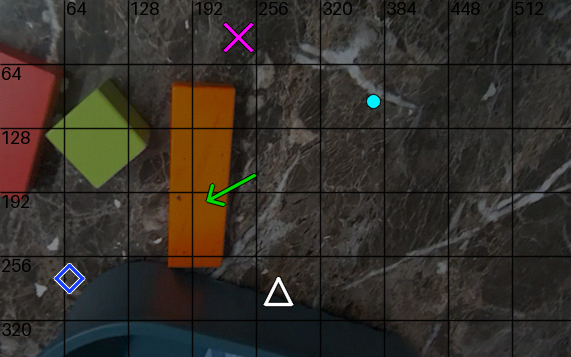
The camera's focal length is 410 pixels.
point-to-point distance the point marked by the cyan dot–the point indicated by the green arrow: 0.10 meters.
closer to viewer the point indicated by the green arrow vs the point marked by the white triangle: The point indicated by the green arrow.
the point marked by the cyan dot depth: 0.22 meters.
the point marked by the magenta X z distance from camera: 0.19 meters.
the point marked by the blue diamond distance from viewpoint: 0.21 meters.
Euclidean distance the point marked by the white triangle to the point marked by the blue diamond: 0.12 meters.
